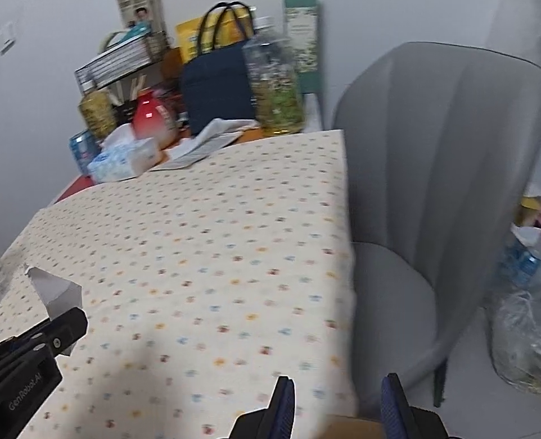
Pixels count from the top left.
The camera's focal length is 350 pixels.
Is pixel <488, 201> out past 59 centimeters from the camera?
no

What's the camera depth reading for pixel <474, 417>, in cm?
Depth: 71.8 centimeters.

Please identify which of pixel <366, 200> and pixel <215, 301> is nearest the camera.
The nearer one is pixel <215, 301>.

